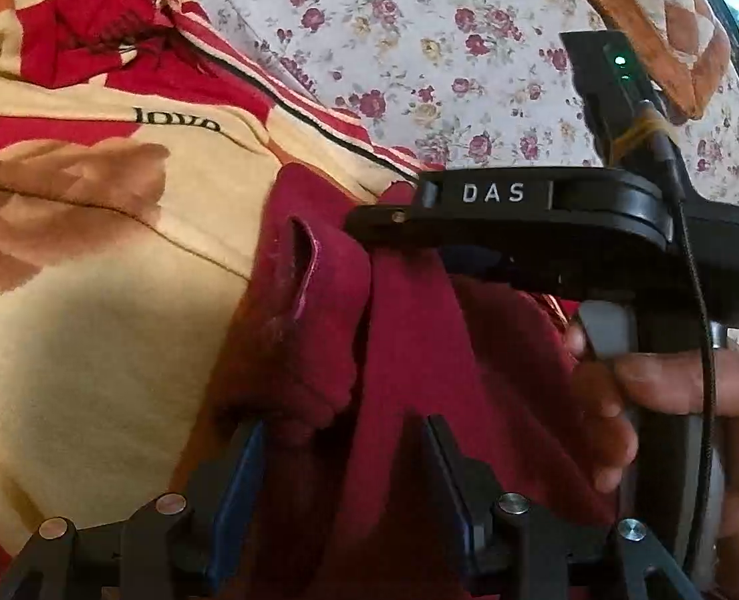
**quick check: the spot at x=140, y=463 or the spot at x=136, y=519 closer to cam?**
the spot at x=136, y=519

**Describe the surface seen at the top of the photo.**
white fabric with a floral print

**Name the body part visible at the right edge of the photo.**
a person's hand

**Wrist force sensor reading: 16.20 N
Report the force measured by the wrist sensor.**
16.20 N

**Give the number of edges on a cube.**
12

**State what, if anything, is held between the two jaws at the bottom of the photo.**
The jaws are open and don't appear to be gripping anything, though maroon fabric lies between them.

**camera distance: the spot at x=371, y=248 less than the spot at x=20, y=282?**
no

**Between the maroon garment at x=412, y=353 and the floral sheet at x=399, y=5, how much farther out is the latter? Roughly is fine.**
roughly 16 cm

